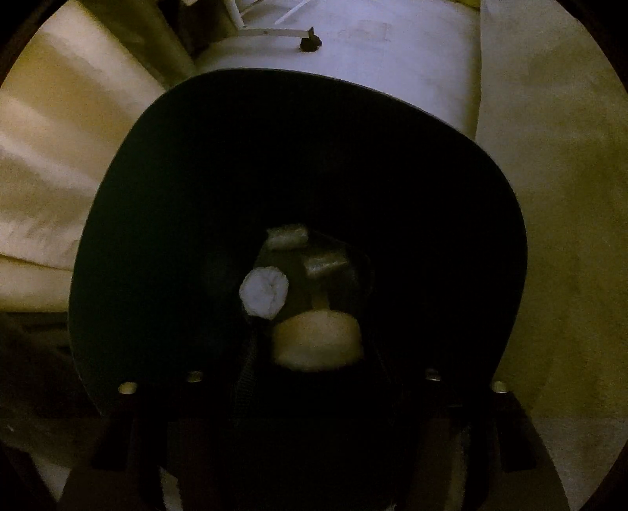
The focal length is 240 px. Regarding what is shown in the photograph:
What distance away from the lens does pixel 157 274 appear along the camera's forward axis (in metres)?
0.171

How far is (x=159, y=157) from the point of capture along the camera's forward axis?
0.122 meters

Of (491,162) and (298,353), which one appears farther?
(298,353)

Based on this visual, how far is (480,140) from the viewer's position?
0.248m

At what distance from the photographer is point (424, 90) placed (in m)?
0.367

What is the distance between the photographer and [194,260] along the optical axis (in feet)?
0.728

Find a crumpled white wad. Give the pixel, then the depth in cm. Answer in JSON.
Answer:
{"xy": [264, 293], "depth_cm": 34.3}

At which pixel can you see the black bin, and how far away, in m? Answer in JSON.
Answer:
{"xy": [165, 197], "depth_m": 0.148}

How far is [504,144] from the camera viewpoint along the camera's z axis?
17.7cm

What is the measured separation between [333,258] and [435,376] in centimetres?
25.7

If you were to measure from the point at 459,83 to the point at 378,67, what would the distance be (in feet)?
0.645

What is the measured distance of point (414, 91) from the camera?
1.210ft

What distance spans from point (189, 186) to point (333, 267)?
0.218 metres

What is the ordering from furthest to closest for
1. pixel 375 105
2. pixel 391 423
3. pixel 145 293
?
pixel 145 293
pixel 375 105
pixel 391 423

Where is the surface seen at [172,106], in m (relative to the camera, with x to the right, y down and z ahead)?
(-0.082, -0.092, 0.099)

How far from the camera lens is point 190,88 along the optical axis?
94 millimetres

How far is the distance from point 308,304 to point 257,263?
0.095 meters

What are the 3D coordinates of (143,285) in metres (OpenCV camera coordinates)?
(-0.136, 0.017, 0.157)

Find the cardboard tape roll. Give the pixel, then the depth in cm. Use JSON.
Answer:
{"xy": [316, 340], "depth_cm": 10.8}

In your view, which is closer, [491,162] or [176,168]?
[491,162]
